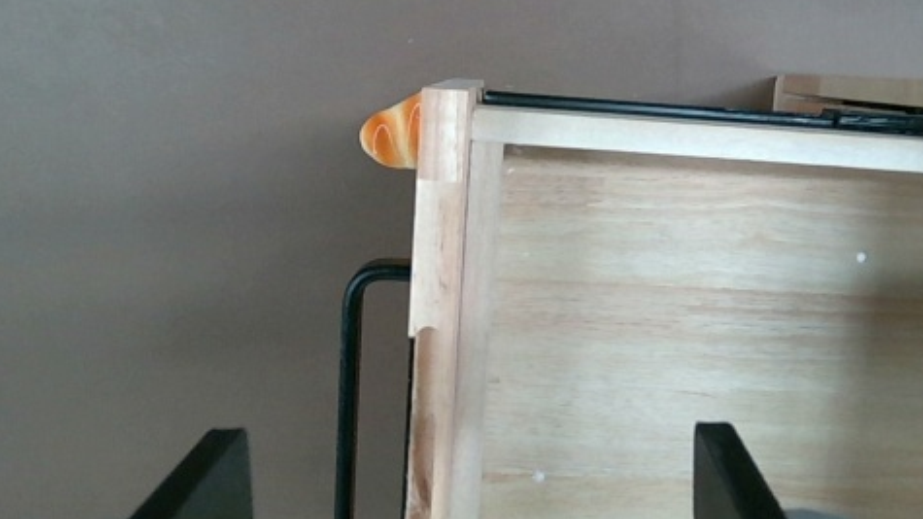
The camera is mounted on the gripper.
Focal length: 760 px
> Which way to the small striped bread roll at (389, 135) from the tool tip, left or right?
Confirmed: left.
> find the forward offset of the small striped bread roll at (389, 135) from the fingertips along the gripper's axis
About 390 millimeters along the axis.
